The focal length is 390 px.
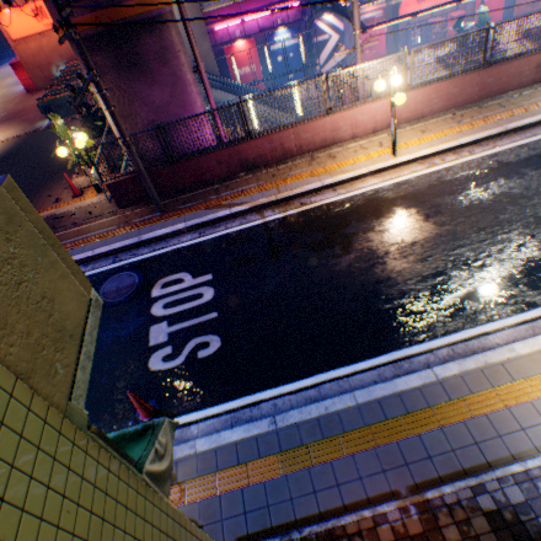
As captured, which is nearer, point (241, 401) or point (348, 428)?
point (348, 428)

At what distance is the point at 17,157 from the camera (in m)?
17.9

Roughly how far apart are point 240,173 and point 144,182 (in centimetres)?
305

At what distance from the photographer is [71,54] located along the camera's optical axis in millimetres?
25286

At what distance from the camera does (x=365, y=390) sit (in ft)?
21.9

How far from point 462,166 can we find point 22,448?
11592mm

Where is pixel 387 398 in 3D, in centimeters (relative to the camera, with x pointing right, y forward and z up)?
(190, 650, -207)

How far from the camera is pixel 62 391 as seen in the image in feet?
7.80

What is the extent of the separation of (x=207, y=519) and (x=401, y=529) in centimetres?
269

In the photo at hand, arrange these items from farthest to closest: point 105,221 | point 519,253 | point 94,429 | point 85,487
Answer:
point 105,221 > point 519,253 > point 94,429 > point 85,487

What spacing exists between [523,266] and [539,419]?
11.1 feet

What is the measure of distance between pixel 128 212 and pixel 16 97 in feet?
71.1

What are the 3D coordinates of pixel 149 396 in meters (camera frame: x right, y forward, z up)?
(-2.37, 7.78, -2.44)

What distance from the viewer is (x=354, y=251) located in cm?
935

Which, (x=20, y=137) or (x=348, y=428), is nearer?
(x=348, y=428)

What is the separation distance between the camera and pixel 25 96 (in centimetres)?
2632

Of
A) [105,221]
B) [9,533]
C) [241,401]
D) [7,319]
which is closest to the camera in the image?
[9,533]

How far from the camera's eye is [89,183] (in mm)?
13876

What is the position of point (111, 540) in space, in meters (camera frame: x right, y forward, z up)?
(-0.94, 2.38, -1.58)

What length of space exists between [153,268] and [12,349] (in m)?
8.71

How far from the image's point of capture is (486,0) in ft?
104

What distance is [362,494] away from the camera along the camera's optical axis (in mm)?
5641

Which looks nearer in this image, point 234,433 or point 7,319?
point 7,319
